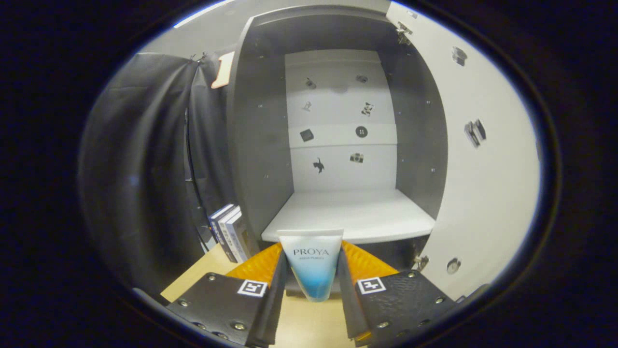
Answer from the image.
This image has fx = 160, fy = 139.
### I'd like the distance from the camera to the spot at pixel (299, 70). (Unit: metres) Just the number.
0.416

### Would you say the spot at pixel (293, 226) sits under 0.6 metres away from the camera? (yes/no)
yes

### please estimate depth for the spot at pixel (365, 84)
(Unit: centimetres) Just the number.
40.7

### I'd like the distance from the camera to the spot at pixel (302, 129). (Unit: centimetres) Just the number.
46.5

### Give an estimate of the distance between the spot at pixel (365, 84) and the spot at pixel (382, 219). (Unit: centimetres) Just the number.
46.4

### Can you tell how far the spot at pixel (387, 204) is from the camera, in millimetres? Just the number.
353

